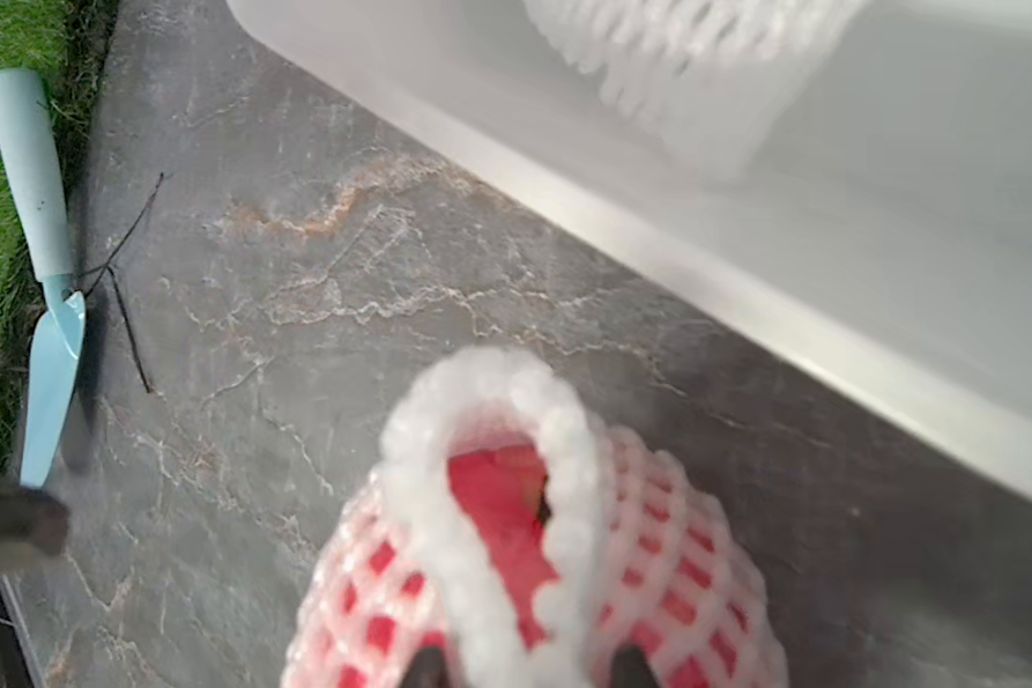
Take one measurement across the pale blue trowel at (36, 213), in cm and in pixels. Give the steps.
Actual span ≈ 17.7 cm
Edge pixels: (23, 68), (57, 447)
Span in pixels = √((57 − 23)² + (447 − 68)²) = 381 px
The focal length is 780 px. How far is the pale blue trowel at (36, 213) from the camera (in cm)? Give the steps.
Depth = focal length × actual span ÷ span in pixels = 780 × 17.7 ÷ 381 = 36.2 cm
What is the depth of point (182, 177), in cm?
33.0
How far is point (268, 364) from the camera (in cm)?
27.1
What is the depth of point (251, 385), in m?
0.277
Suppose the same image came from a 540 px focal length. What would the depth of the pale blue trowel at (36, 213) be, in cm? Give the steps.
Depth = focal length × actual span ÷ span in pixels = 540 × 17.7 ÷ 381 = 25.1 cm
